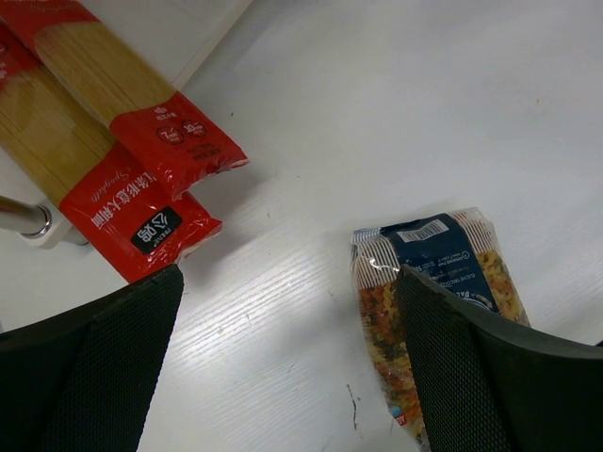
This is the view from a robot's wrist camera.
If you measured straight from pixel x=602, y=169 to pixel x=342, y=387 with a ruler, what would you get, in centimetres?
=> It comes to 34.7 cm.
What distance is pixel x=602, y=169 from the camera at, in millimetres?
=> The camera is 380 mm from pixel x=602, y=169.
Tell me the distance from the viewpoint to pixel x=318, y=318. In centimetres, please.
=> Approximately 36.3 cm.
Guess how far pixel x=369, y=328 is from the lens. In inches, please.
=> 12.9 in, roughly.
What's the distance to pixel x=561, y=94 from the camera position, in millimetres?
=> I'd say 397 mm.
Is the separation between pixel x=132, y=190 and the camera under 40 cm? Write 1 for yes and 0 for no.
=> 1
